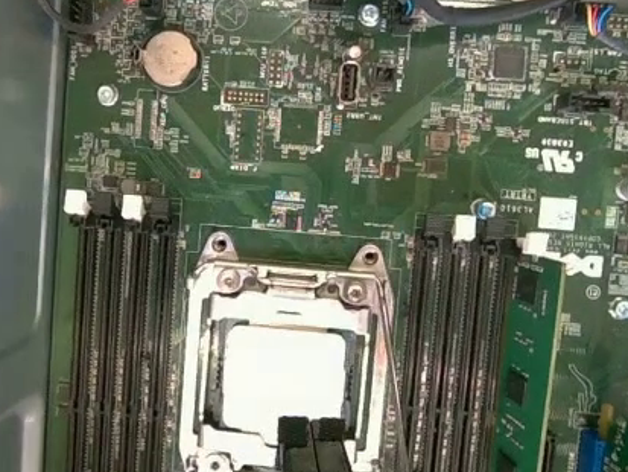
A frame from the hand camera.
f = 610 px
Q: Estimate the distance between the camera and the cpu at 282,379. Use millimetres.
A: 220
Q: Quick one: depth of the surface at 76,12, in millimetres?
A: 209
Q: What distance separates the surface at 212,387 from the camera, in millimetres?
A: 227
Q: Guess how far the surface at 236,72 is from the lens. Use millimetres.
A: 219
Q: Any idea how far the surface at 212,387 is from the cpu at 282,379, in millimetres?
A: 28
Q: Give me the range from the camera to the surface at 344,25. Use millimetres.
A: 218
